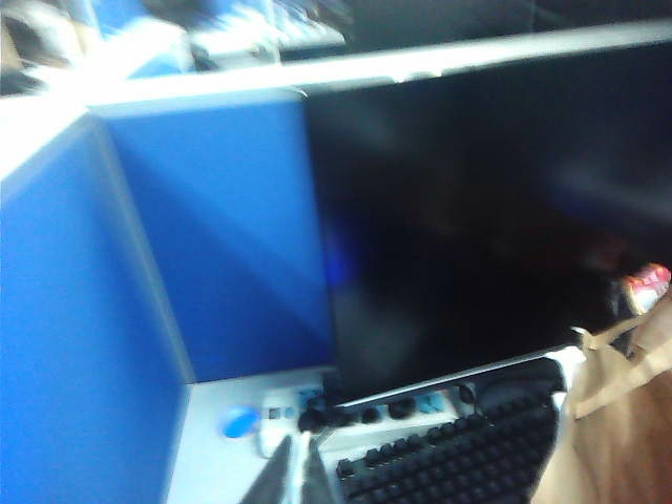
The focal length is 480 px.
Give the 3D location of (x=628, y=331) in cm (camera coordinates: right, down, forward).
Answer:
(23.4, 6.4, 39.6)

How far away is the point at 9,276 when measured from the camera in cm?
38.1

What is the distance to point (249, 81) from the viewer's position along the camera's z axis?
0.590 metres

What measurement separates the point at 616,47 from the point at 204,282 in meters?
0.575

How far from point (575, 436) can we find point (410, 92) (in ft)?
0.984

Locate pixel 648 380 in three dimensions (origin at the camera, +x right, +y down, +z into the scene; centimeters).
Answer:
(22.6, 9.5, 35.7)

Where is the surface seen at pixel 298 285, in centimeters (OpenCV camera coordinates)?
(-7.1, 4.9, 73.2)

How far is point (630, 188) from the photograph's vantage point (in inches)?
20.35

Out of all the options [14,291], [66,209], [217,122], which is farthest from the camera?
[217,122]

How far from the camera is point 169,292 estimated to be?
700 millimetres

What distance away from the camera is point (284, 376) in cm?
80.3

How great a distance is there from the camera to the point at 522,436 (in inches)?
24.40

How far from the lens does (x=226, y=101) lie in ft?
1.894

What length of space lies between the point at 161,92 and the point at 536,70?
424 mm

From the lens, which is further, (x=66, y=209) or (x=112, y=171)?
(x=112, y=171)

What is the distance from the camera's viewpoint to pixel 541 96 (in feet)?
1.416

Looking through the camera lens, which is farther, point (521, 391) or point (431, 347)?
point (521, 391)

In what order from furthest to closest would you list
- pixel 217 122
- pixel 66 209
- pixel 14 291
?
pixel 217 122 > pixel 66 209 > pixel 14 291

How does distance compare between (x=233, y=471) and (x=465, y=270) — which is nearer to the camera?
(x=465, y=270)

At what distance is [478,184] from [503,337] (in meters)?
0.216

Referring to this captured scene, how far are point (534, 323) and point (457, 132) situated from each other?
11.07 inches

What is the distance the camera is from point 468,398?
0.685 metres

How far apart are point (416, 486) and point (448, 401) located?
147mm
